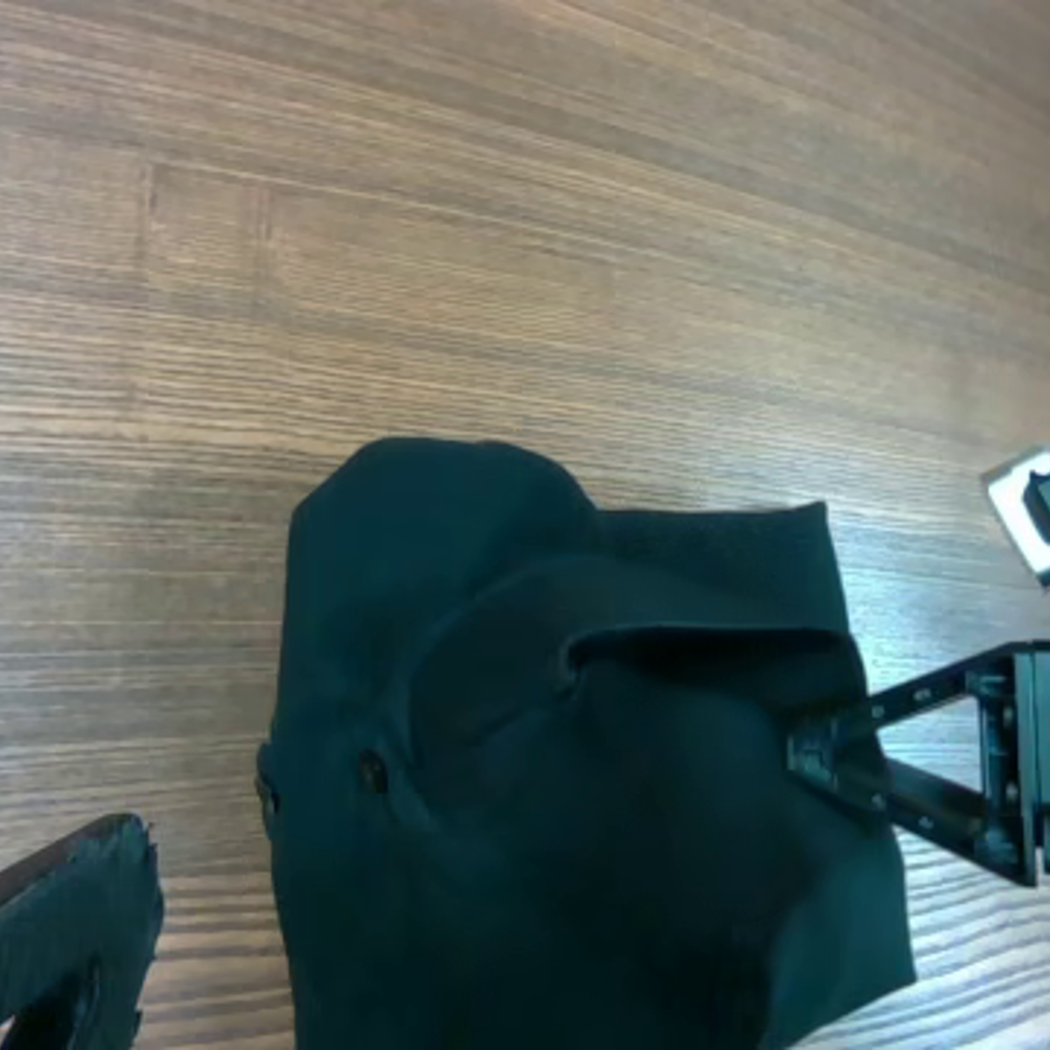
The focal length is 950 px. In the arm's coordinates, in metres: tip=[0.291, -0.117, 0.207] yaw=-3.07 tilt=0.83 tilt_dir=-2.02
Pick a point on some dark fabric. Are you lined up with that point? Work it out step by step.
Dark fabric: pixel (599, 748)
Going straight down, the gripper lands at: (260, 788)
Gap right in the picture ≈ 0.107 m
Gap up in the picture ≈ 0.013 m
Picture right, in the arm's axes = (cos(yaw), sin(yaw)) = (cos(-3.07), sin(-3.07)) = (-0.997, -0.072)
Picture up, in the arm's axes = (-sin(yaw), cos(yaw)) = (0.072, -0.997)
Move = gap right × picture right + gap up × picture up = 0.107 × (-0.997, -0.072) + 0.013 × (0.072, -0.997) = (-0.106, -0.021) m
Goal = tip + move = (0.291, -0.117) + (-0.106, -0.021) = (0.185, -0.138) m
Distance to move = √((-0.106)² + (-0.021)²) = 0.108 m
Lined up (within 0.02 m)? 0.108 ≥ 0.02, so no
